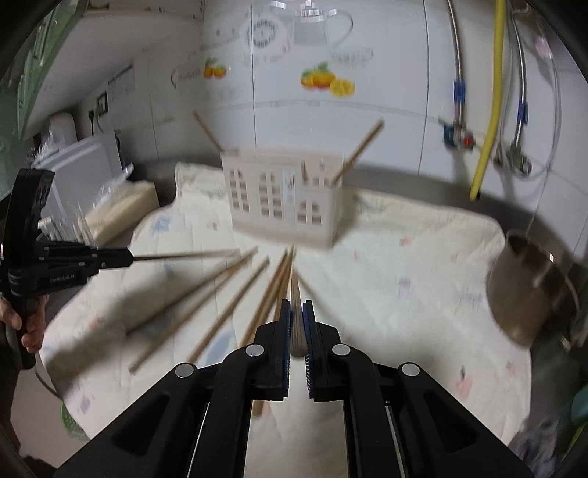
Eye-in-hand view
How far away from the viewer does pixel (443, 296) sit? Use inches. A rough figure will do. Leave out the unit.

10

What's the camera's distance to pixel (175, 105)? Use inches. A rough figure will do. Leave out the unit.

17

depth from camera for pixel (384, 225)
Use inches. A rough figure will do. Leave out the unit.

16

